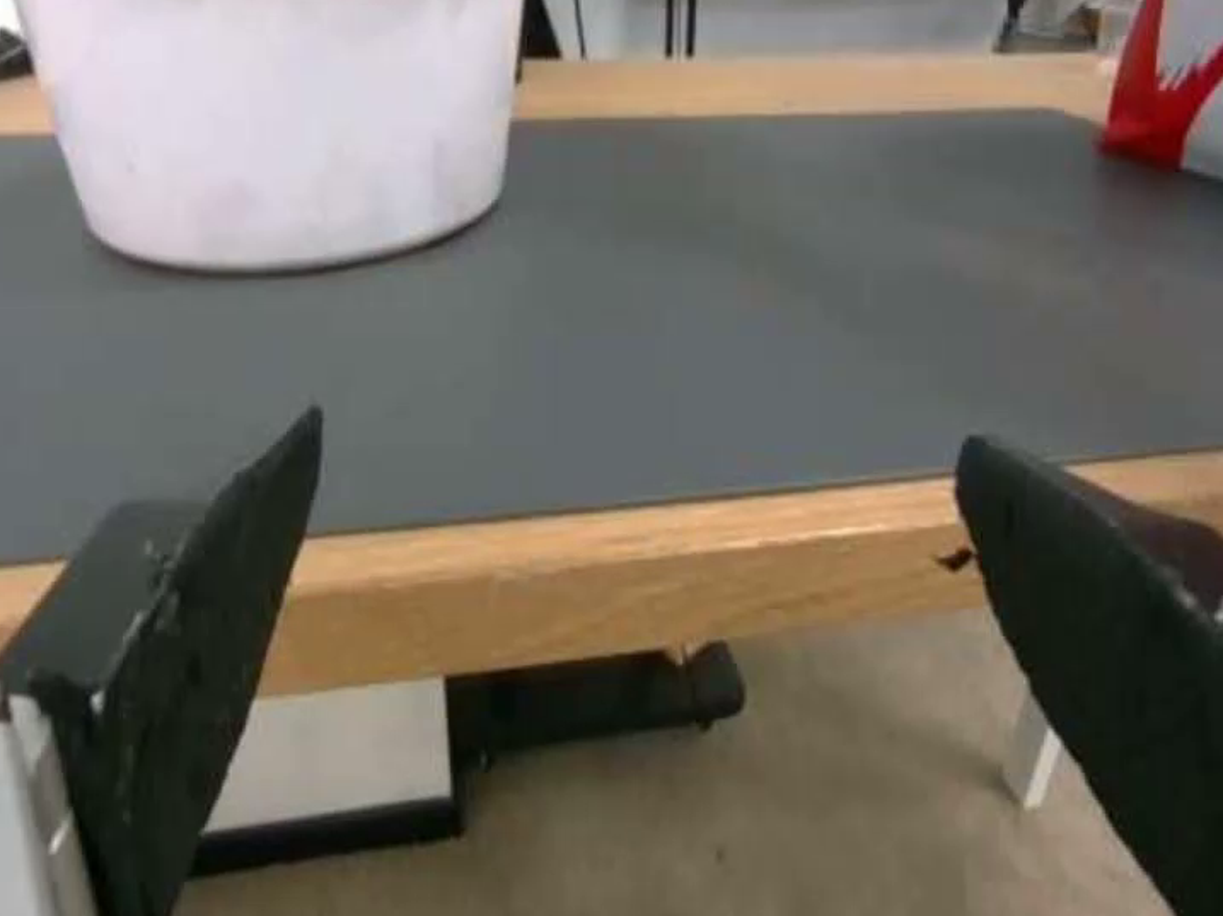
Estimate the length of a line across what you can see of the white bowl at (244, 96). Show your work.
Actual size ≈ 18.6 cm
Endpoints: (51, 108), (512, 80)
Size in the image = √((512 − 51)² + (108 − 80)²) = 462 px
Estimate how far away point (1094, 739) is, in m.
0.101
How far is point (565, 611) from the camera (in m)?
0.221
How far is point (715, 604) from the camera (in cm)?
23.0
